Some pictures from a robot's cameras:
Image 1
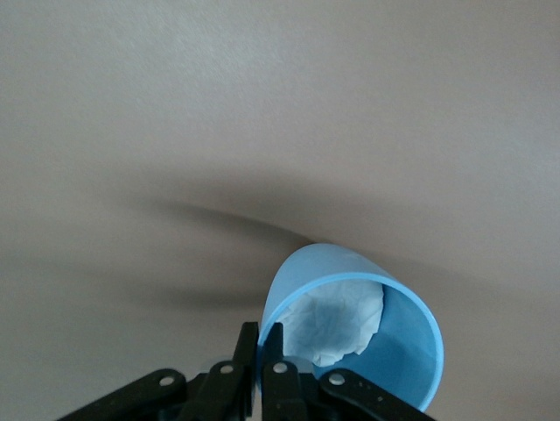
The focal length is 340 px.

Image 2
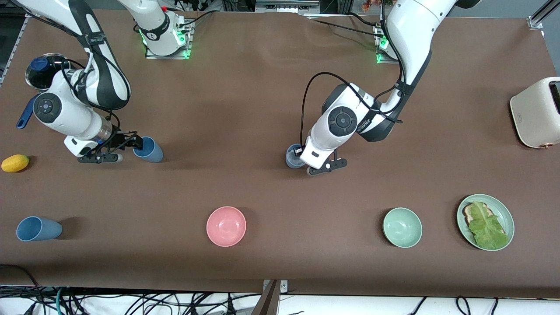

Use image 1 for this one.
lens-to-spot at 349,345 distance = 7.8 in
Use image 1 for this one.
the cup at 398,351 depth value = 7.1 in
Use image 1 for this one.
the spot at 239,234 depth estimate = 9.3 in
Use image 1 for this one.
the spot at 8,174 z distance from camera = 8.3 in
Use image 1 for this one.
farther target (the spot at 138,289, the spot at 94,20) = the spot at 138,289
